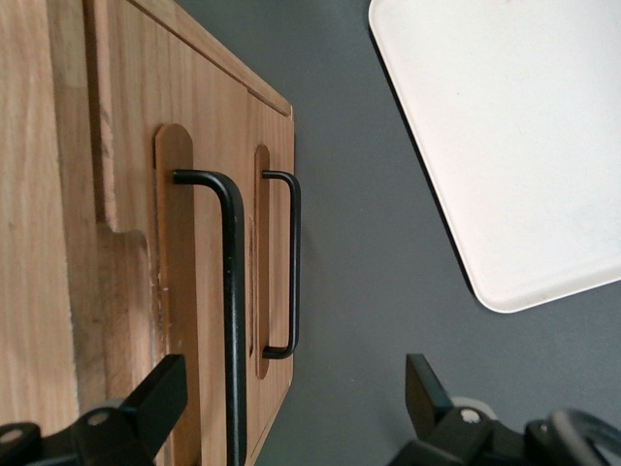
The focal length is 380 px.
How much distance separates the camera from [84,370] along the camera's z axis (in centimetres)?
13.4

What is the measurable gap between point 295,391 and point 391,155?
1.070ft

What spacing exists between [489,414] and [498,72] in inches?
15.63

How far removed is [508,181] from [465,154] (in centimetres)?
5.5

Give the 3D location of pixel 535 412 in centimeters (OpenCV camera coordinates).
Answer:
(26.1, 21.2, 43.8)

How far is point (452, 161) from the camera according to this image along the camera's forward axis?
0.415 metres

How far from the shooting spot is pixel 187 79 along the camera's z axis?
7.61 inches

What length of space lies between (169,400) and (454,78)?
40.9 centimetres

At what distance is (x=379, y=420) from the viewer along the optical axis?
47.7 cm

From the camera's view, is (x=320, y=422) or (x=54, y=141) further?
(x=320, y=422)

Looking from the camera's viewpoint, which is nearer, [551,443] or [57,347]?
[551,443]

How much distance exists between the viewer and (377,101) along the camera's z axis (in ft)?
1.380

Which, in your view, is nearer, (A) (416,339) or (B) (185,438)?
(B) (185,438)

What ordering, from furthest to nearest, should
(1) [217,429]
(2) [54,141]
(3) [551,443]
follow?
(1) [217,429] > (2) [54,141] > (3) [551,443]

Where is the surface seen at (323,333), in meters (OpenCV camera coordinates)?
(0.011, 0.127, 0.474)

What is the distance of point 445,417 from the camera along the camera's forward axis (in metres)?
0.095

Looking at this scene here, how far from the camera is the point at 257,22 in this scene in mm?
432

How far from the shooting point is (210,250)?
0.222 metres

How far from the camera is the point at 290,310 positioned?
1.134ft

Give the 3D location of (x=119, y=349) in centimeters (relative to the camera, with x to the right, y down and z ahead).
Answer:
(-8.1, 4.8, 15.4)

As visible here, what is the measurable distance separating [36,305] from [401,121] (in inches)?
14.97

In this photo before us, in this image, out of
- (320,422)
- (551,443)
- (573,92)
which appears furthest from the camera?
(320,422)

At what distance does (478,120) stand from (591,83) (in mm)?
112
